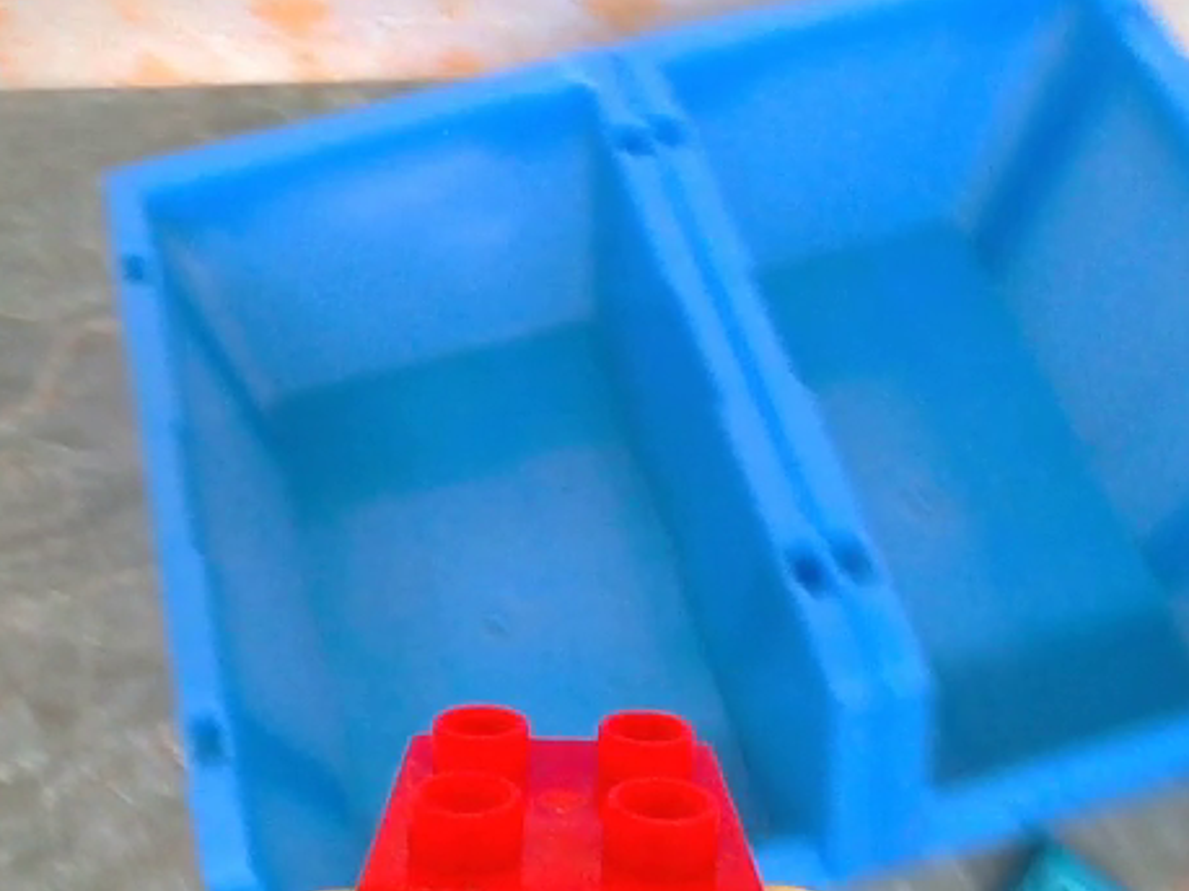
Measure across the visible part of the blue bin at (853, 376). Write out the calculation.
True size ≈ 24.1 cm
Edges: (658, 37), (858, 873)
Size in pixels = √((858 - 658)² + (873 - 37)²) = 860 px
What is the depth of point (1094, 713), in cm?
32.5
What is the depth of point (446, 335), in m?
0.381
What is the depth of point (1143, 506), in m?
0.333
